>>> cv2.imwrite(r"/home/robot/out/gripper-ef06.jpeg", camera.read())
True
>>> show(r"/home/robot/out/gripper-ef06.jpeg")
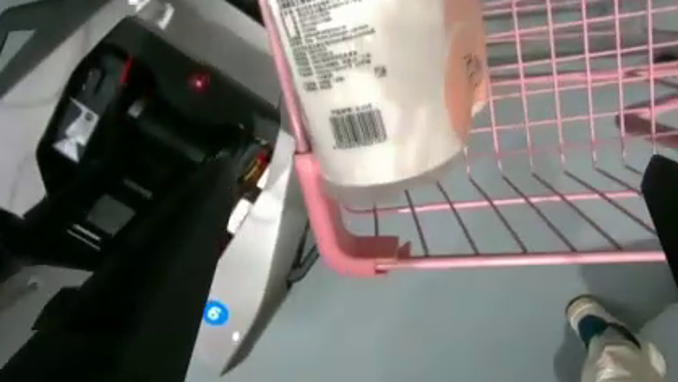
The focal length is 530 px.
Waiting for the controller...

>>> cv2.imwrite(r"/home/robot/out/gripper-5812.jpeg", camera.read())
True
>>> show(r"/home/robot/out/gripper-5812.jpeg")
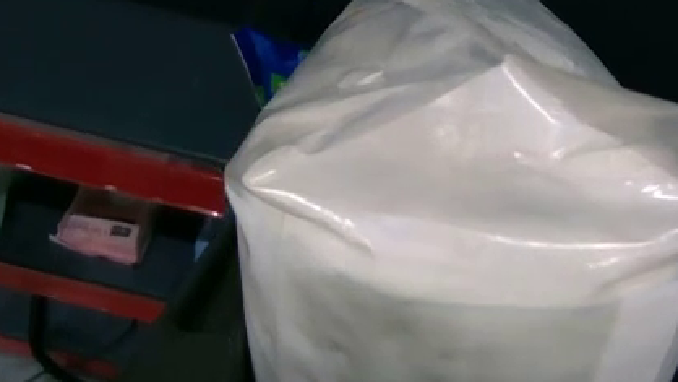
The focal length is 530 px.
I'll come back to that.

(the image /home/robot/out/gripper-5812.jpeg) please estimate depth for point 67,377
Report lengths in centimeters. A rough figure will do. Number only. 118
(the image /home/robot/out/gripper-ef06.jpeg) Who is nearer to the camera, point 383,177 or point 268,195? point 383,177
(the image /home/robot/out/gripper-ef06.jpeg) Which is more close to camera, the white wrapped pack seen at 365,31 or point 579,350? white wrapped pack seen at 365,31
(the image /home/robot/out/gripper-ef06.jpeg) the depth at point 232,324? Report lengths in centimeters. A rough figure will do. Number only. 92
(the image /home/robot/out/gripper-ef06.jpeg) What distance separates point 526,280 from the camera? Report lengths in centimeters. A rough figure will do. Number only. 106
